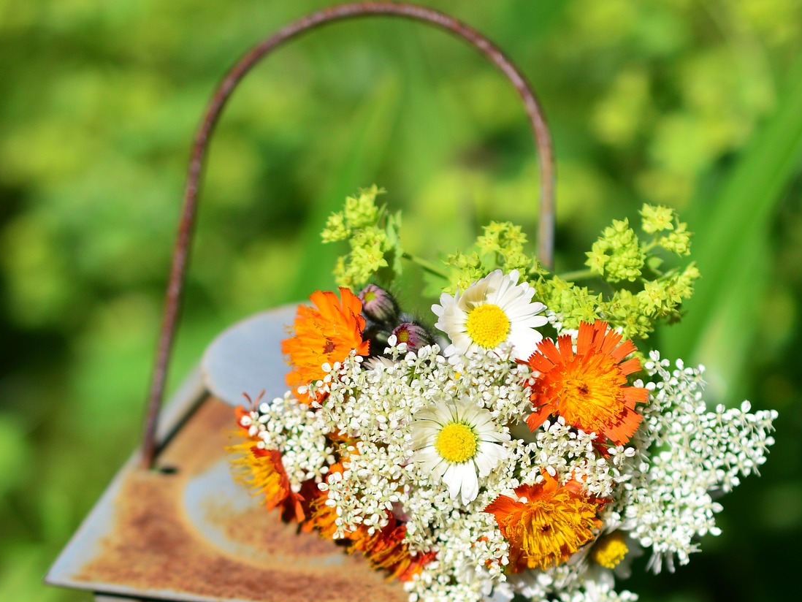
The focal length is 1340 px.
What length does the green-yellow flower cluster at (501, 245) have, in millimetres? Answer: Approximately 79 millimetres.
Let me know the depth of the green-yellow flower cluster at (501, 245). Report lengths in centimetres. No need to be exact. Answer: 29 centimetres from the camera.
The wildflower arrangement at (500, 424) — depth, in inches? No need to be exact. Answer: It's about 11 inches away.
